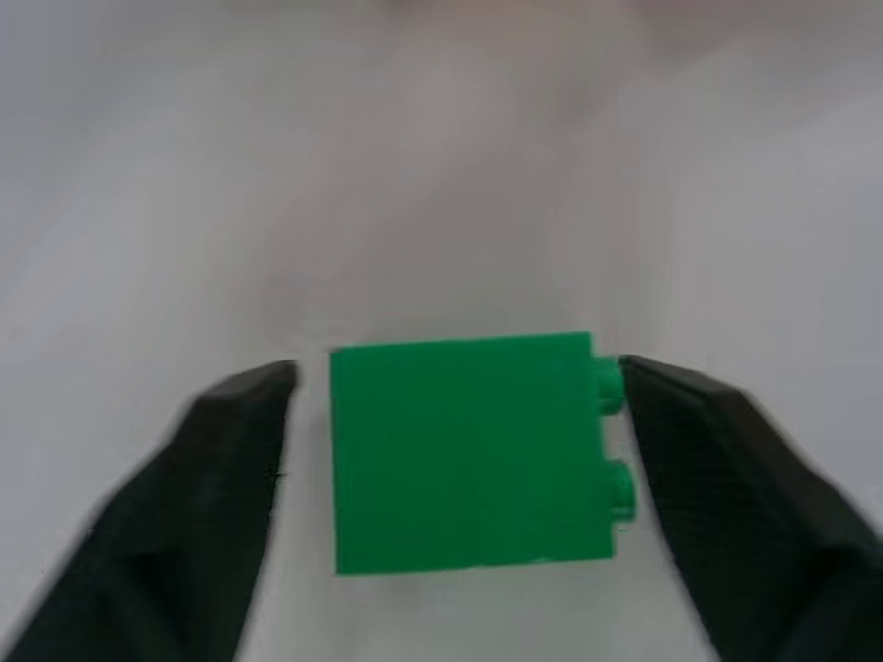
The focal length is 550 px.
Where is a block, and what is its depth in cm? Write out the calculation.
Position in the image: (469, 454)
Endpoints: (333, 463), (603, 445)
Apparent size = √((603 − 333)² + (463 − 445)²) = 271 px
Real size ≈ 3.9 cm
Depth = focal length × real size / apparent size = 550 × 3.9 / 271 = 7.9 cm
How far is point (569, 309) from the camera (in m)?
0.10
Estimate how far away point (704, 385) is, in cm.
8.0
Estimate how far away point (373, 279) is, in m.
0.11
